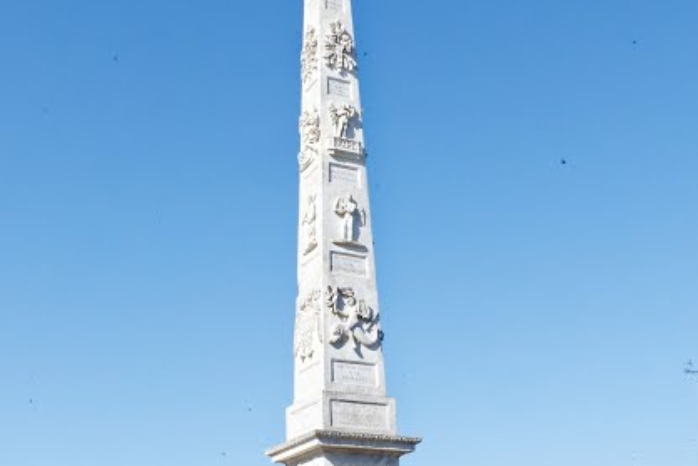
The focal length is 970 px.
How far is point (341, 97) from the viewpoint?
17.9 metres

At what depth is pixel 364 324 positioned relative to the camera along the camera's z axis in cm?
1615

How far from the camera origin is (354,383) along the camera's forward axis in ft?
50.8

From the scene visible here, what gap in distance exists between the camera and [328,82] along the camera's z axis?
705 inches

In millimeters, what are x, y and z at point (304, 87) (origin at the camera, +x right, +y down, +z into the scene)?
(-840, -2675, 18420)

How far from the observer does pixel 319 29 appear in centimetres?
1843

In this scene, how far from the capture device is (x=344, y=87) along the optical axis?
59.1 ft

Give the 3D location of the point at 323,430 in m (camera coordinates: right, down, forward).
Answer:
(-0.40, 3.03, 14.69)

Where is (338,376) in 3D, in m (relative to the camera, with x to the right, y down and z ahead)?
(-0.18, 2.31, 15.42)

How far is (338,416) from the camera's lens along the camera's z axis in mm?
15032

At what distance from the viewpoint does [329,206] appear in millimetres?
16762

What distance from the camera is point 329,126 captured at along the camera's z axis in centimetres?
1750
